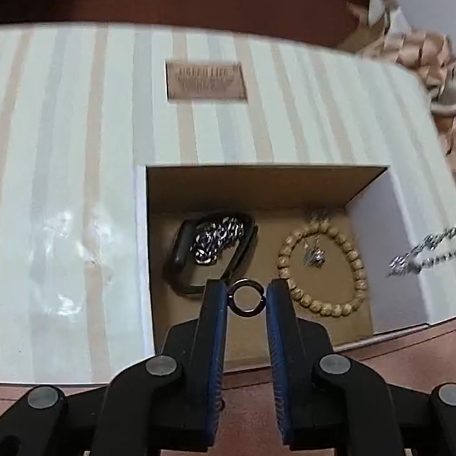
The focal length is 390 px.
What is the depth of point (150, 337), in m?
0.18
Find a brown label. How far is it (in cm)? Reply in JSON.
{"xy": [189, 81], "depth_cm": 34.9}
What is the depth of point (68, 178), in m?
0.28
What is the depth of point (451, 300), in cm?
31.5
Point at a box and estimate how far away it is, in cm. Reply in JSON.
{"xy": [361, 198], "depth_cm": 30.2}
